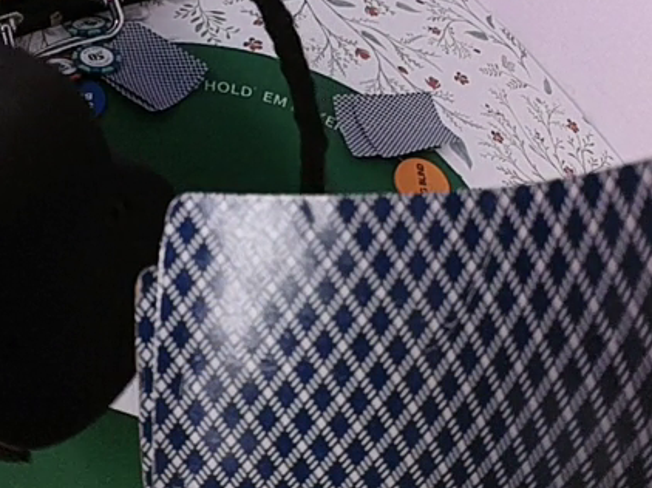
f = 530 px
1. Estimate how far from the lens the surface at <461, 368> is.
2.1 inches.
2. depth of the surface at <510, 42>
22.3 inches.
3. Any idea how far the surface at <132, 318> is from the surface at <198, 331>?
1.6 inches.
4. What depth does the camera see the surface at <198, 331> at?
2.3 inches.
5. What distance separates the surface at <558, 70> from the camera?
21.7 inches.
